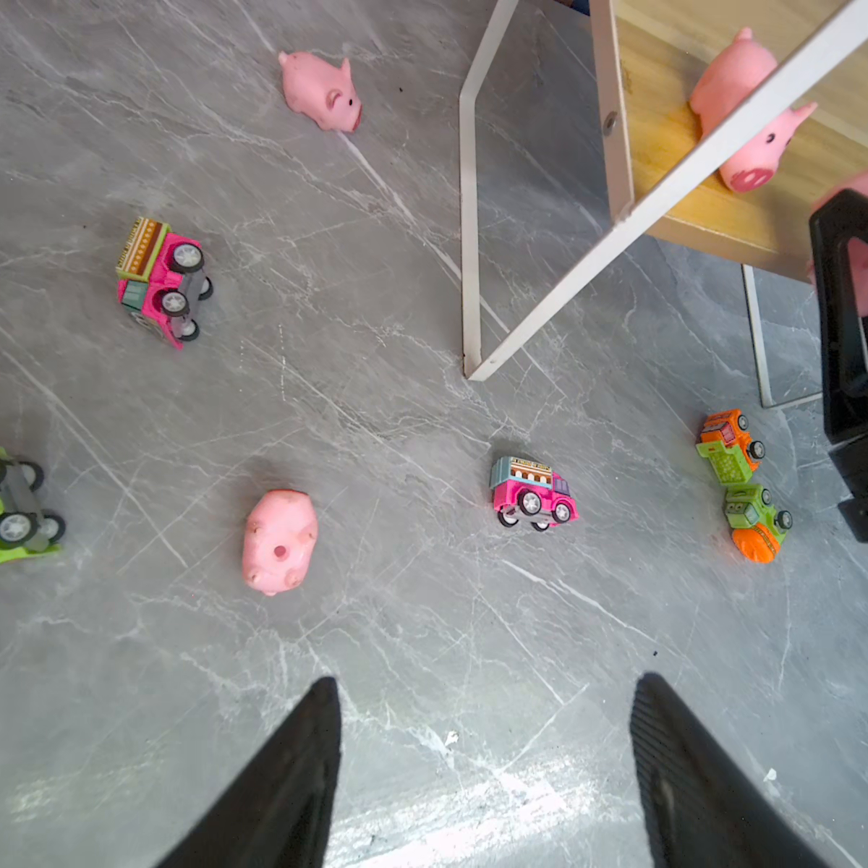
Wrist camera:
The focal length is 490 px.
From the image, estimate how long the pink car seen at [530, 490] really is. 4.8 centimetres
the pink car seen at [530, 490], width 3.3 centimetres
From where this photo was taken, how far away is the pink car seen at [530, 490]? 27.9 centimetres
